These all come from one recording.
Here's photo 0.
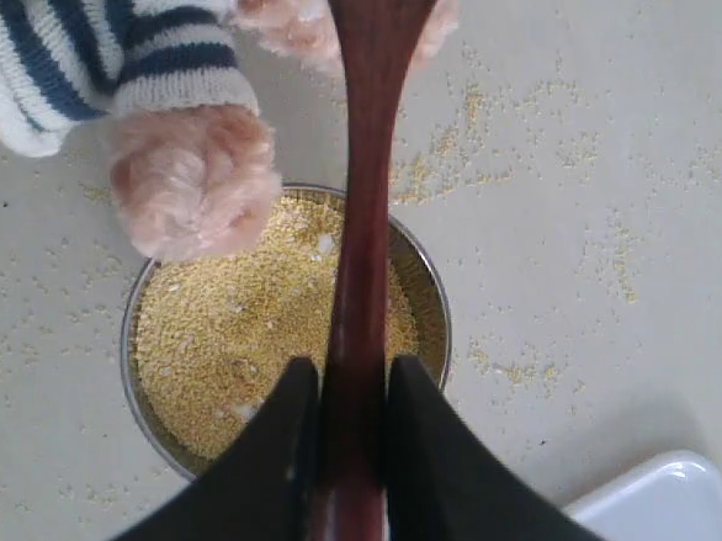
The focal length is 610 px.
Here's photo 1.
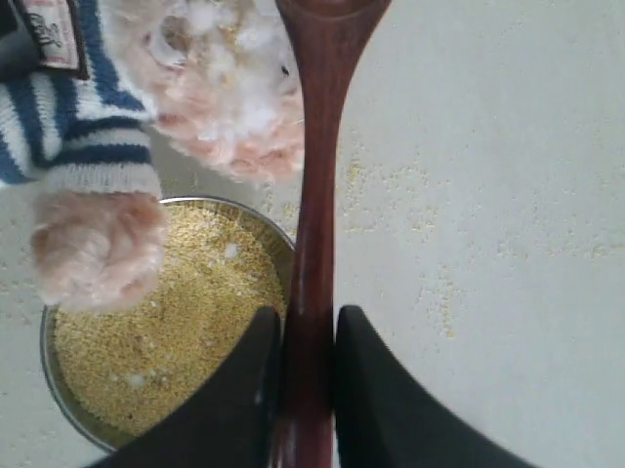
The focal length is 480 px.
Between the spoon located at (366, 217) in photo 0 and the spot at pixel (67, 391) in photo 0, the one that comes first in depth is the spoon located at (366, 217) in photo 0.
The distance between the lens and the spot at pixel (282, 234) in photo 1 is 26.3 cm.
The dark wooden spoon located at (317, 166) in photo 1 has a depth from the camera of 11.0 cm.
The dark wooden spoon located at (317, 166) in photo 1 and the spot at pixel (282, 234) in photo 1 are 15.6 cm apart.
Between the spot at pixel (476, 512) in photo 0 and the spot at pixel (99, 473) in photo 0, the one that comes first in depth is the spot at pixel (476, 512) in photo 0.
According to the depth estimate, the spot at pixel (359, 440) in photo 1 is 8.2 cm from the camera.
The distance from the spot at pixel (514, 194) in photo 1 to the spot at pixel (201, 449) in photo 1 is 37.3 cm.
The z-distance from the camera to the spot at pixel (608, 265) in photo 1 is 40.9 cm.
